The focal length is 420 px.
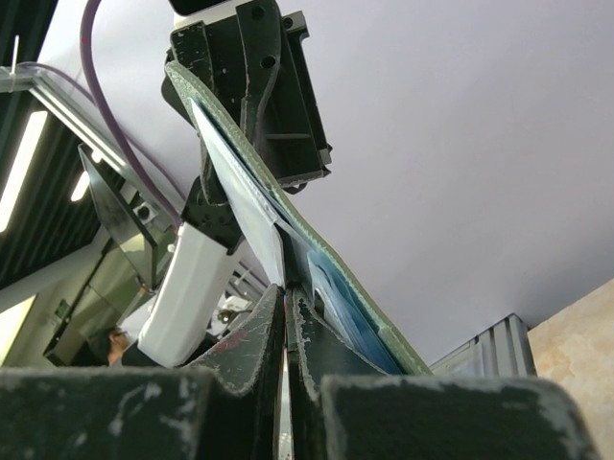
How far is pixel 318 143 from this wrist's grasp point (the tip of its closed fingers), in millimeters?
118

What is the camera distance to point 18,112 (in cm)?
254.6

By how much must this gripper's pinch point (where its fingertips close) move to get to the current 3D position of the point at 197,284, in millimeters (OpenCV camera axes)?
(-98, 30, 246)

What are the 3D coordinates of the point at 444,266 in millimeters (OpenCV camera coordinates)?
(220, 59, 668)

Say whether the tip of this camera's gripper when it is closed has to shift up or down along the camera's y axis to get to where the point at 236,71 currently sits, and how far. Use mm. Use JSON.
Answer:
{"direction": "up", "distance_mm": 109}

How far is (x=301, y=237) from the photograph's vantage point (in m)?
0.117

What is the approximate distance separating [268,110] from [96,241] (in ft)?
15.533

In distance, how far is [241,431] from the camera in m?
0.049

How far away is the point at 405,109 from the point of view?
1.964 feet

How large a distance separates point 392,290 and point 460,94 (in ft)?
1.080

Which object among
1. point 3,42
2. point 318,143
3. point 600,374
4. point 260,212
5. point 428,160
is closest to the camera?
point 260,212

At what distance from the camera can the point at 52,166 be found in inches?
126.04

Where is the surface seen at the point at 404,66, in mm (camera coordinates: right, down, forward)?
(135, -227, 579)

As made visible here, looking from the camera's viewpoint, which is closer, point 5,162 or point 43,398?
point 43,398

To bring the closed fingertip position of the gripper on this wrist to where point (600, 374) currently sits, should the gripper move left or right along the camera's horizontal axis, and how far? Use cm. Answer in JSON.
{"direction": "right", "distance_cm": 32.1}

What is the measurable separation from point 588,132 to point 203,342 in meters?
0.546

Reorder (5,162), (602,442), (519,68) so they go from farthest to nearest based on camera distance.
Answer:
(5,162) → (519,68) → (602,442)

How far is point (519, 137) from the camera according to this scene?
22.24 inches

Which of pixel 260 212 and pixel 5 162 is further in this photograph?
pixel 5 162

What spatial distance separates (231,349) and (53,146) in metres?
3.571

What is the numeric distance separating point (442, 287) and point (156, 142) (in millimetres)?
565

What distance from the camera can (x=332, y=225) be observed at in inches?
27.74

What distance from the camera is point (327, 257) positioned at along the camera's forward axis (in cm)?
11.0

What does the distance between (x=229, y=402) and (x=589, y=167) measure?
64.2 cm

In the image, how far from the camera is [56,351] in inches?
169.14

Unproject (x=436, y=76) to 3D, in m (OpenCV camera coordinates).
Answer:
(0.177, -0.210, 0.570)

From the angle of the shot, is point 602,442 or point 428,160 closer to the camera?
point 602,442
